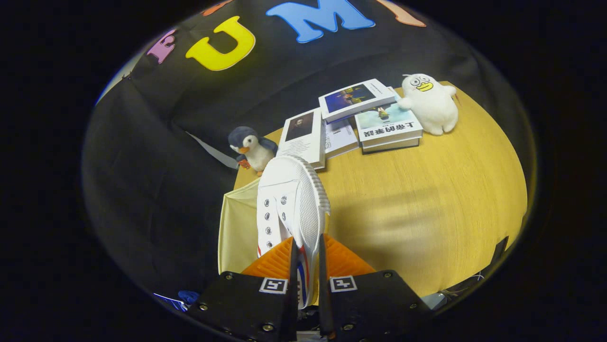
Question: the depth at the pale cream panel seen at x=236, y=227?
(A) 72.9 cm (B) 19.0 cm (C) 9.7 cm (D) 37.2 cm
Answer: (D) 37.2 cm

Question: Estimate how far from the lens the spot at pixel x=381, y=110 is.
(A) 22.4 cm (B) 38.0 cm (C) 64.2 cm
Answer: (B) 38.0 cm

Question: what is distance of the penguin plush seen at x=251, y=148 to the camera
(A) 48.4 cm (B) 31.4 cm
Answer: (A) 48.4 cm

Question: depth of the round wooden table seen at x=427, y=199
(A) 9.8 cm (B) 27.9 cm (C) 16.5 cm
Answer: (B) 27.9 cm

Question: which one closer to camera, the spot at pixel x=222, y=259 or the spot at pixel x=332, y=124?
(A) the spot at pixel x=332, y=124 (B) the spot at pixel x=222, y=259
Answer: (B) the spot at pixel x=222, y=259

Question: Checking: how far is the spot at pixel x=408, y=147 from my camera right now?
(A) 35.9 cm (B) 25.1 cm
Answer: (A) 35.9 cm

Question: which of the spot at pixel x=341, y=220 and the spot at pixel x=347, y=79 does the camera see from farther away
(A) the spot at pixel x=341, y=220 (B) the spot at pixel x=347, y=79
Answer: (B) the spot at pixel x=347, y=79

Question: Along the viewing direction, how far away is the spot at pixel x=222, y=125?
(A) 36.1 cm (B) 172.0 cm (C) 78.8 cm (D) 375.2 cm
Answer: (C) 78.8 cm

